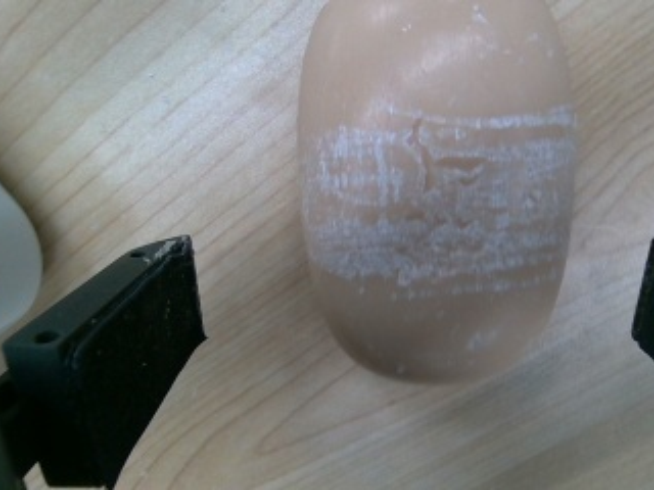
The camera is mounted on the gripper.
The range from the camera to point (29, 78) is 4.5 inches.
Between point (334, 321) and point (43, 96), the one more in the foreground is point (334, 321).
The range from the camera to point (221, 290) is 4.8 inches.
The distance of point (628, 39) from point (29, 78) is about 5.5 inches.
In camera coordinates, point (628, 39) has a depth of 3.6 inches.
